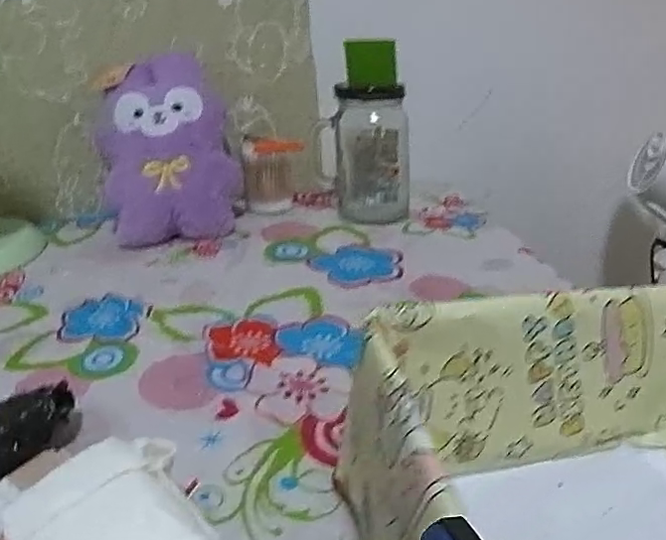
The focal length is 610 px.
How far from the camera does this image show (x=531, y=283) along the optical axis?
1.656 feet

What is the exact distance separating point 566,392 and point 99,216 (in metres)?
0.579

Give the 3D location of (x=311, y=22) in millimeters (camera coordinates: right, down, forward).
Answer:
(-12, -290, 680)

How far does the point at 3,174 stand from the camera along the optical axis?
0.658m

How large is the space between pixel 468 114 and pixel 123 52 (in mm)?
425

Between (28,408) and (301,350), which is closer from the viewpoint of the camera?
(28,408)

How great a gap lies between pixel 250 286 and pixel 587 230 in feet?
1.903

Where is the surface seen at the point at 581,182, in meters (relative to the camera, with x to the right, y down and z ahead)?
(0.361, -0.131, 0.827)

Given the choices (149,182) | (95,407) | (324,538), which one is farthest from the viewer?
(149,182)

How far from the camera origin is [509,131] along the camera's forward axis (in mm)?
778

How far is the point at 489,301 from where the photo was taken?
0.822ft

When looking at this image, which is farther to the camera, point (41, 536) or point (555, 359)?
point (555, 359)

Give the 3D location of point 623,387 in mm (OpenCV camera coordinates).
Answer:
(144, 50, 271)

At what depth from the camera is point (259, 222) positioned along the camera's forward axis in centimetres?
64.5

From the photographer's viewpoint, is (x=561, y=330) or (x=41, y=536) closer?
(x=41, y=536)

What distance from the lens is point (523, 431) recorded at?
10.54 inches

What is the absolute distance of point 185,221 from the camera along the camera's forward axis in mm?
587

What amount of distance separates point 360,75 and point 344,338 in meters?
0.292

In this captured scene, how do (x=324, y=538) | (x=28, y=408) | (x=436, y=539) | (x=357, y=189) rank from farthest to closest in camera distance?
1. (x=357, y=189)
2. (x=28, y=408)
3. (x=324, y=538)
4. (x=436, y=539)

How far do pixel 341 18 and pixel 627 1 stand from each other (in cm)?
42.7

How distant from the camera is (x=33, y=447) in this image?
0.284 metres

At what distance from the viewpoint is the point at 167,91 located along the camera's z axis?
0.608 m

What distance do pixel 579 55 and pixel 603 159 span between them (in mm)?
152
